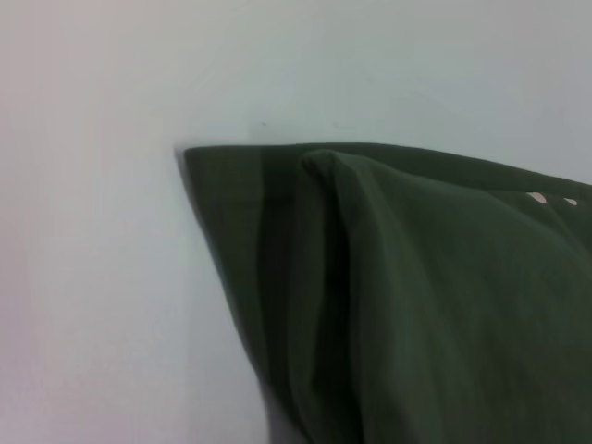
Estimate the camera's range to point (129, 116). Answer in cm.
Around 18.4 cm.
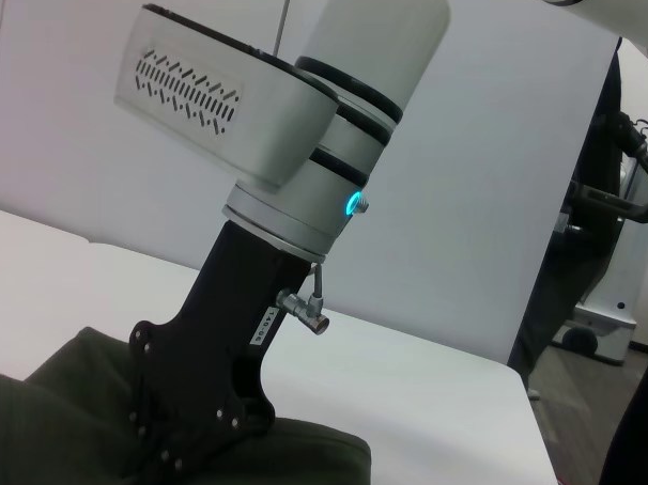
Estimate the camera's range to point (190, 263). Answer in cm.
Around 86.2 cm.
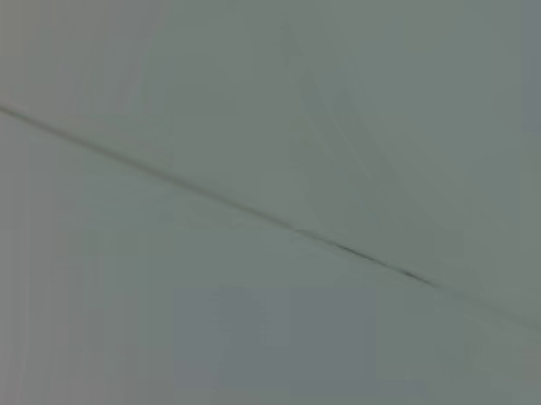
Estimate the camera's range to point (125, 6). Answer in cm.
Around 41.7 cm.
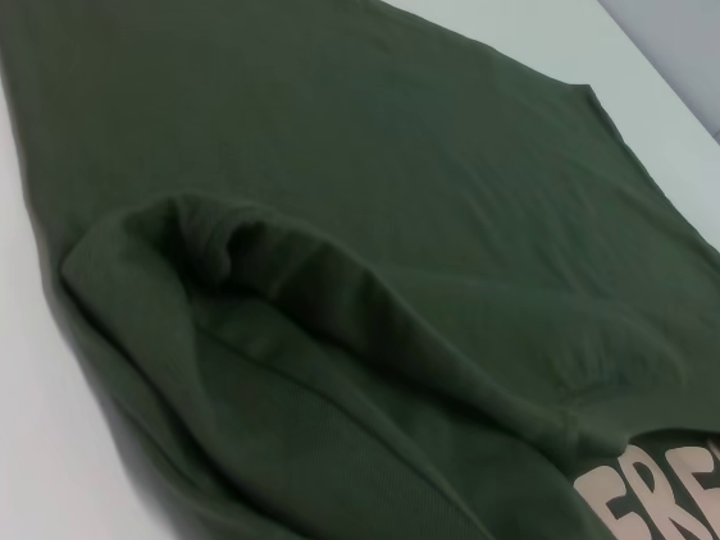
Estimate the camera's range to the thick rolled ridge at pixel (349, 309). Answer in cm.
Around 26.2 cm.
